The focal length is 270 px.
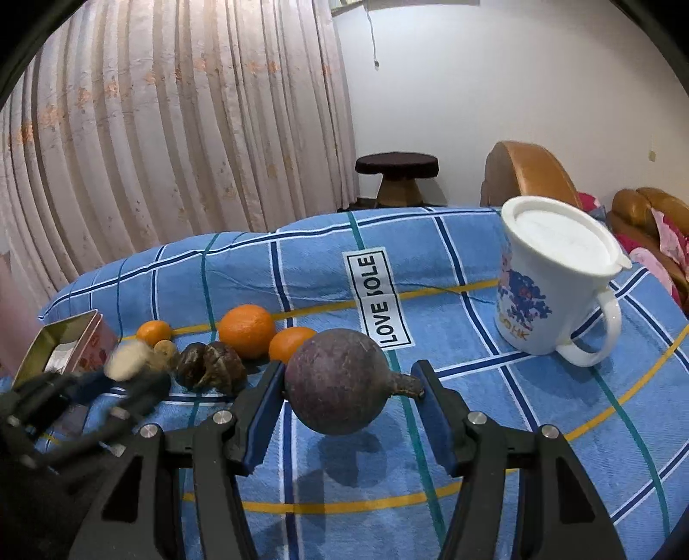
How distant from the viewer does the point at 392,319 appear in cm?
21.8

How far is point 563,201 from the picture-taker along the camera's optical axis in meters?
0.683

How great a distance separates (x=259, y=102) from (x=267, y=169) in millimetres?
433

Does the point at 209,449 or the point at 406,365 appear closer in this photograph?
the point at 209,449

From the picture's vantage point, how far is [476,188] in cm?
196.4

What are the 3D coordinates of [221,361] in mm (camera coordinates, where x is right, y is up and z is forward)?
(-84, -43, 159)

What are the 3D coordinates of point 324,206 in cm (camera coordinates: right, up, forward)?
(-18.1, 70.9, 200.4)

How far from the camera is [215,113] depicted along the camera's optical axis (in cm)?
91.2

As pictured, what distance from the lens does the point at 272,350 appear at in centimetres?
17.9

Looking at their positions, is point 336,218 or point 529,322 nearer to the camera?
point 529,322

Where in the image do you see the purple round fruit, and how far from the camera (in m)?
(338, 379), 0.093 m

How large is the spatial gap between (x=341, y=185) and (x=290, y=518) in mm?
2270

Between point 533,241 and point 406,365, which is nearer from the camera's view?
point 533,241

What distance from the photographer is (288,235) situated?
240 millimetres

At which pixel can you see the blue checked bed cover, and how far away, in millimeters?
(495, 388), 154 millimeters

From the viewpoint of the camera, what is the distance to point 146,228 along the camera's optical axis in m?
0.870

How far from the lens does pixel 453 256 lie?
0.223 meters

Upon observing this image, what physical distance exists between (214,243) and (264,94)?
148.3 cm

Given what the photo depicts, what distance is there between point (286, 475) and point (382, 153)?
7.910 ft
